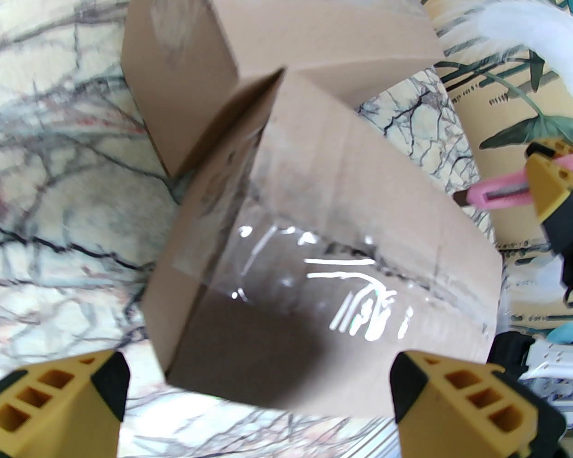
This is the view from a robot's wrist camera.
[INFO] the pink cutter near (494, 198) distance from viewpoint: 18.8 centimetres
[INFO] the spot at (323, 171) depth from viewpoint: 11.8 centimetres
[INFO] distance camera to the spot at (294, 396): 11.0 centimetres
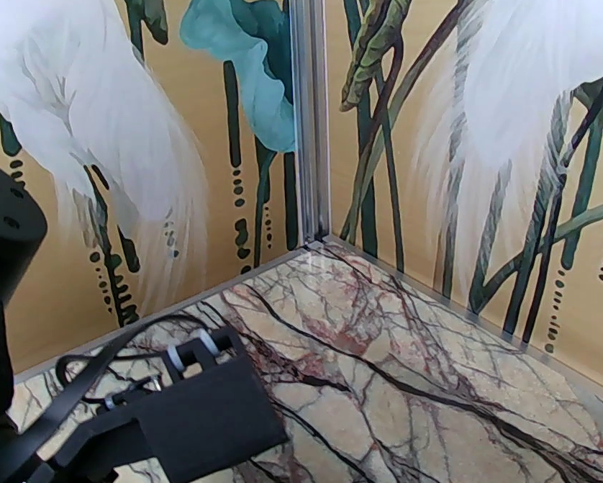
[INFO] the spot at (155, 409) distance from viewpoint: 13.4 centimetres
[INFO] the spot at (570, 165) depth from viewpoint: 40.0 centimetres
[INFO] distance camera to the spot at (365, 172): 64.3 centimetres
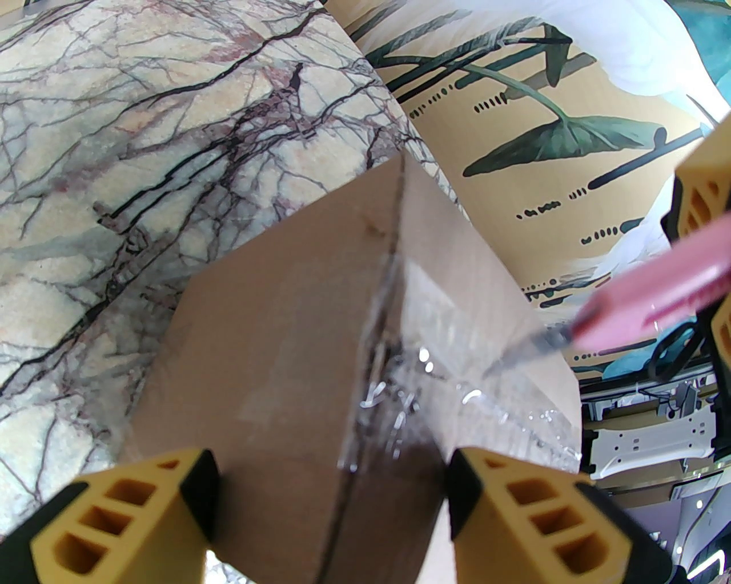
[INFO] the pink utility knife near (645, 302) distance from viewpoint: 5.0 centimetres
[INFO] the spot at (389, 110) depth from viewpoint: 46.2 centimetres
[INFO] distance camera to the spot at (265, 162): 29.2 centimetres
